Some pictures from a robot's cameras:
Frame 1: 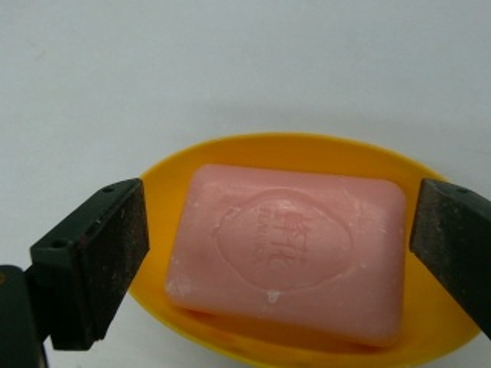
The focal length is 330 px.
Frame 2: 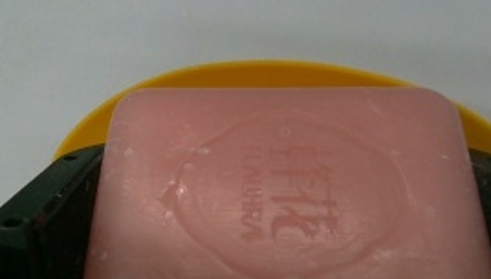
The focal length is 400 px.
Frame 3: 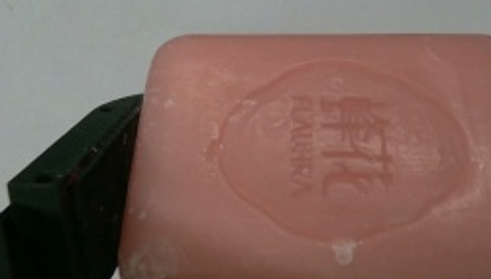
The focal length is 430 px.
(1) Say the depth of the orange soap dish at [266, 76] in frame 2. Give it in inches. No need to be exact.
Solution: The camera is 4 in from the orange soap dish at [266, 76] in frame 2.
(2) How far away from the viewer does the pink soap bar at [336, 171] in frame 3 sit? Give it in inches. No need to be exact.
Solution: Looks like 3 in.
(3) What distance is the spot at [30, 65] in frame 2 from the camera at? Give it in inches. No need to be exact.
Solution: 8 in from the camera.
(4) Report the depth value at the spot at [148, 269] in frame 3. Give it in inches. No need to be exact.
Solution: It's 3 in away.
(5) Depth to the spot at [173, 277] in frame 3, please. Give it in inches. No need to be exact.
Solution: That's 3 in.
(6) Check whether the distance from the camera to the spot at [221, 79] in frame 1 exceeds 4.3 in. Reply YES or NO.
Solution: YES
